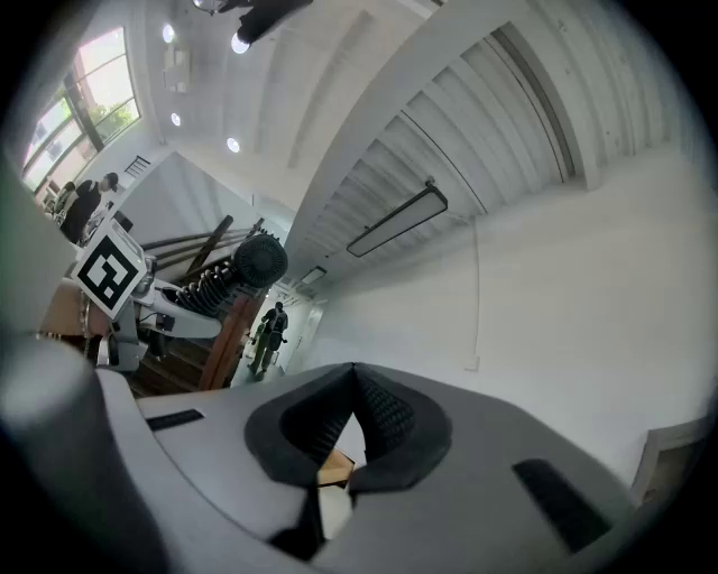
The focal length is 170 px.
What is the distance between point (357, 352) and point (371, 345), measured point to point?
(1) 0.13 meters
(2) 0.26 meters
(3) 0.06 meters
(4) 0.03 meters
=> 2
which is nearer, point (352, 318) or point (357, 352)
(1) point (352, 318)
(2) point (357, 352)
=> 2
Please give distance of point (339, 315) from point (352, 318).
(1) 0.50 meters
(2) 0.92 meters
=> 1
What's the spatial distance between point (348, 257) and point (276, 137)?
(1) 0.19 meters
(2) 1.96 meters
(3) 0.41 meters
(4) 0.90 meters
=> 2
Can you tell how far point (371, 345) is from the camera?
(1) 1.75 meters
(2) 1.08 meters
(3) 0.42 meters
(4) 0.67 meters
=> 1
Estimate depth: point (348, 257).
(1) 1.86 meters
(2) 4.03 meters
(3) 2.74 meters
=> 3
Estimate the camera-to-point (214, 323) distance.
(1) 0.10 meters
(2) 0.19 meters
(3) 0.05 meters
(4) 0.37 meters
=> 2
